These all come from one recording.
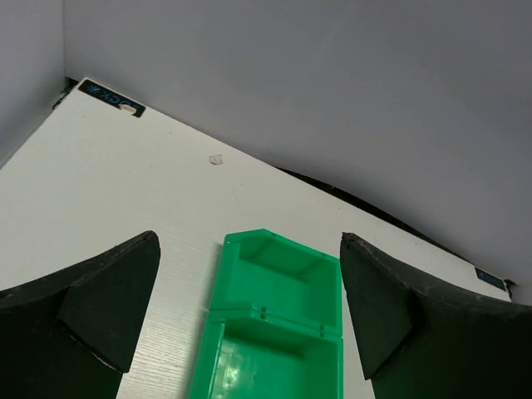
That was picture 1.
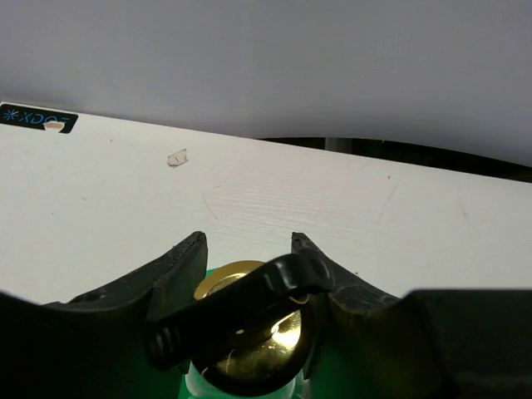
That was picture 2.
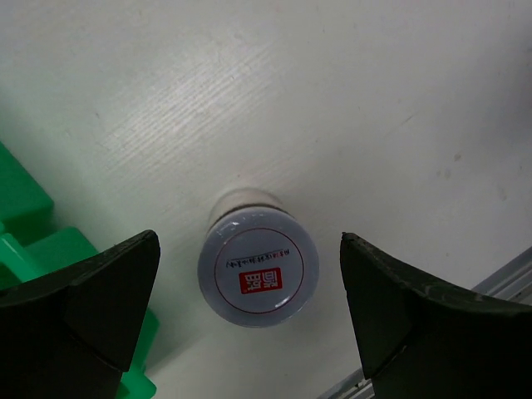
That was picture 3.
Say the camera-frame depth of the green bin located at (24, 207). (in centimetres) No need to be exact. ~20 centimeters.
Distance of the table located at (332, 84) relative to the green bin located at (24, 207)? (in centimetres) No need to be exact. ~22 centimeters.
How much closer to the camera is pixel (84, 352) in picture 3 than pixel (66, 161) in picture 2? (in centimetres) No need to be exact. 33 centimeters.
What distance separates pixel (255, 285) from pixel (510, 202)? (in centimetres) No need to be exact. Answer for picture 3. ~24 centimeters.
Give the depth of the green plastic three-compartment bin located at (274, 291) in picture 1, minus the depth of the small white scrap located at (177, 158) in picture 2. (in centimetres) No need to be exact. 9 centimeters.
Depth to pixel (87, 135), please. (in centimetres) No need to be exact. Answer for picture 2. ~44 centimeters.
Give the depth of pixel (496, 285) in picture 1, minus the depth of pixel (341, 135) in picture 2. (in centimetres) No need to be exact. 35 centimeters.
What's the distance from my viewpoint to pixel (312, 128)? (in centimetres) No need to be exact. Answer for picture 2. ~47 centimeters.
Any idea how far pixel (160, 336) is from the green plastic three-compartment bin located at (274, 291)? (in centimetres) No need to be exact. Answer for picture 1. ~19 centimeters.
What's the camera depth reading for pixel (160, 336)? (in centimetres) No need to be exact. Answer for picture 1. ~41 centimeters.
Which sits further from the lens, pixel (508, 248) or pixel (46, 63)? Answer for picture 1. Pixel (508, 248).
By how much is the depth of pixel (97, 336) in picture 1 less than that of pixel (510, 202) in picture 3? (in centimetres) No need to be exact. 18 centimeters.
